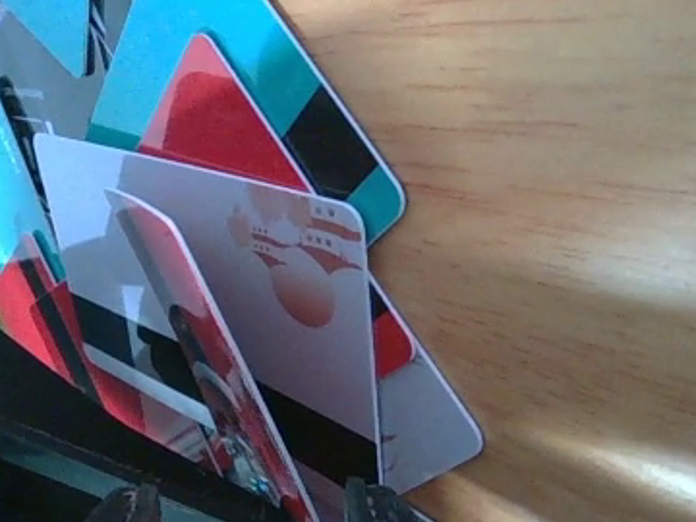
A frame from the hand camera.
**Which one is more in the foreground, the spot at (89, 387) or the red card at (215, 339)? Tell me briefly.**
The red card at (215, 339), by the look of it.

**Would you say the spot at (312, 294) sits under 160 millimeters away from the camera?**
yes

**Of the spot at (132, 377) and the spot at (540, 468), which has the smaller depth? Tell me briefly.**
The spot at (540, 468) sits closer.

